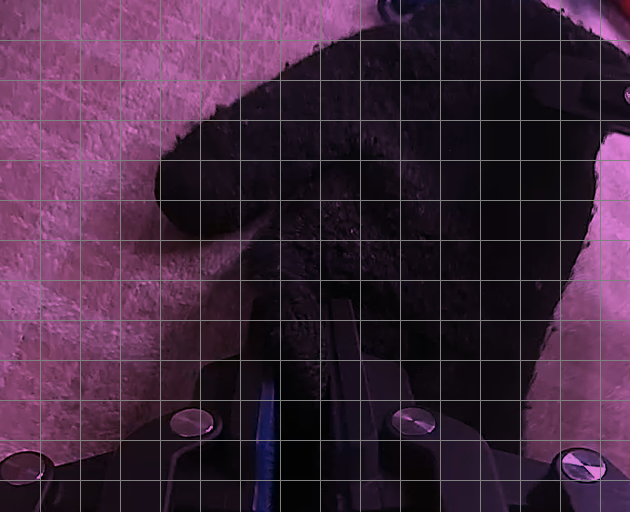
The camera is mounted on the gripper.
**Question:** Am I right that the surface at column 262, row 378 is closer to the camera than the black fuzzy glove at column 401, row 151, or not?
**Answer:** yes

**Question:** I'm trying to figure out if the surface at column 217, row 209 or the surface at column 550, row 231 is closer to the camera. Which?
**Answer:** the surface at column 217, row 209

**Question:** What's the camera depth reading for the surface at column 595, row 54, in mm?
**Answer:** 164 millimetres

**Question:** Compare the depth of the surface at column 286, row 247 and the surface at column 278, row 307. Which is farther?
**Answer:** the surface at column 286, row 247

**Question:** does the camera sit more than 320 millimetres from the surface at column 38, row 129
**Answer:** no

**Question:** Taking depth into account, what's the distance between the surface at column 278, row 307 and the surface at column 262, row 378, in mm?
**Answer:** 20 millimetres

